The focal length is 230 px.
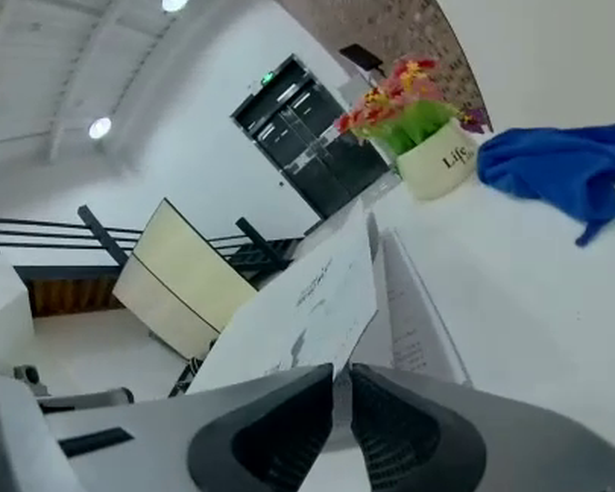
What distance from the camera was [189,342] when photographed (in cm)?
289.0

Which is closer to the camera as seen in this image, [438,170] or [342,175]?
[438,170]

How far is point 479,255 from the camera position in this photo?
155 millimetres

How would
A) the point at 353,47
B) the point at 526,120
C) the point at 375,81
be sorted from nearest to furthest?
the point at 526,120, the point at 353,47, the point at 375,81

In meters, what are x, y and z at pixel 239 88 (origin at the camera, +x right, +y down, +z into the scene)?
(-1.601, -3.491, 4.551)

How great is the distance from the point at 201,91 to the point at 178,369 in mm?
5956

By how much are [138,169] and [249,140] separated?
3352 mm

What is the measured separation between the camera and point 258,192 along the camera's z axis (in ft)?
17.817

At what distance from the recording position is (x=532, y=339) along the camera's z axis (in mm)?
81

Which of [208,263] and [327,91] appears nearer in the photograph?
[208,263]

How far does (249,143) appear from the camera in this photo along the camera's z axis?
502.1 cm

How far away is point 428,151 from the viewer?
0.864 ft

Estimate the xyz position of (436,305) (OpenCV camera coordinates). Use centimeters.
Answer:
(9.8, 4.6, 15.4)

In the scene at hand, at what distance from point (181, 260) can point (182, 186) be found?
3994 millimetres

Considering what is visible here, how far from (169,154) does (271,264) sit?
3936 millimetres

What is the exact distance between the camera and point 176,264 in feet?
8.029

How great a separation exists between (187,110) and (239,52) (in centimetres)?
178.0

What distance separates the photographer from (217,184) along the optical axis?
17.916 ft

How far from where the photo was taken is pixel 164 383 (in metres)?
3.516

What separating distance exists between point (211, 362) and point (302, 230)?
522.3 centimetres

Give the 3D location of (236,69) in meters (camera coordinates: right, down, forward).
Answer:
(-1.686, -3.918, 4.373)

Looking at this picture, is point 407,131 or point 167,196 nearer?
point 407,131

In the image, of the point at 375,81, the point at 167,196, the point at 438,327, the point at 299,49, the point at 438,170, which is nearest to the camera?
the point at 438,327
